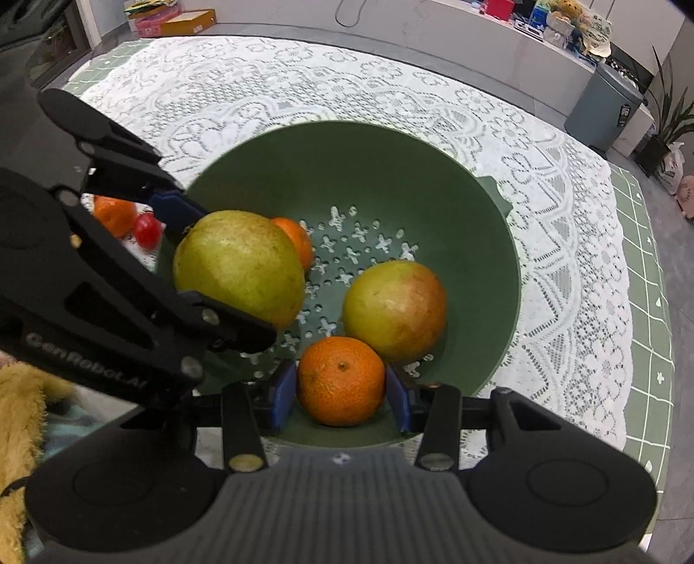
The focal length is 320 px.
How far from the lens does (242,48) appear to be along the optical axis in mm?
416

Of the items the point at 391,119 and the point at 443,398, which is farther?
the point at 391,119

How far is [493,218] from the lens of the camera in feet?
0.589

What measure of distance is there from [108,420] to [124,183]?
0.175 metres

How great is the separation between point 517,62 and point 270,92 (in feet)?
4.684

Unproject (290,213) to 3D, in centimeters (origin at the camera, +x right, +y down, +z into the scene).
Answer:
(-4.0, -6.1, 24.6)

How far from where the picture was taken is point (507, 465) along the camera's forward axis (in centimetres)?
5.1

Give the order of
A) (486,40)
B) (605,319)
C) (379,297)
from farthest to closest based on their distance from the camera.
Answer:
(486,40), (605,319), (379,297)

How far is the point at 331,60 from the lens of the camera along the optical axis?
0.396 metres

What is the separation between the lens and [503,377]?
8.53 inches

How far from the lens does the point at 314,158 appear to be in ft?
0.722

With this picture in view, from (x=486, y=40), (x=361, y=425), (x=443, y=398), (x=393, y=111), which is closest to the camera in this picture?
(x=443, y=398)

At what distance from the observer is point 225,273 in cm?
13.3

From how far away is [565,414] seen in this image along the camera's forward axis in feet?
0.665

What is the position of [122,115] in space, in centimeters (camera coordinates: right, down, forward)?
(-31.4, -25.4, 33.6)

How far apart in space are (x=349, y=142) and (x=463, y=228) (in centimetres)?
9.9

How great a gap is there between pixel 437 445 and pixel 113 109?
22.02 inches

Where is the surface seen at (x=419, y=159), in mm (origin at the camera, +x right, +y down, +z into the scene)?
(53, -90, 204)

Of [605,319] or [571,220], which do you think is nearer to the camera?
[605,319]

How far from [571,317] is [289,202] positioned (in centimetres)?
26.4

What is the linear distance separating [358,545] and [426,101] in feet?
1.453

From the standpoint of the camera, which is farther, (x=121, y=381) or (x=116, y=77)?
(x=116, y=77)

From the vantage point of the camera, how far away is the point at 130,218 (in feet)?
0.780
